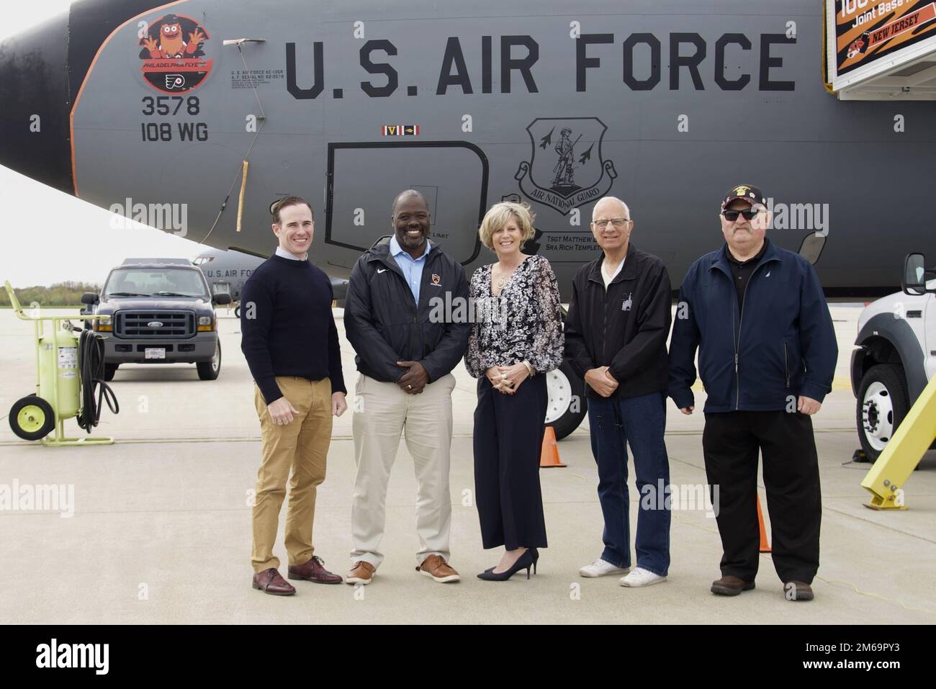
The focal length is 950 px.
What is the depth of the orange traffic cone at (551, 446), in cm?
834.4
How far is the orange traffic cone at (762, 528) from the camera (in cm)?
553.1
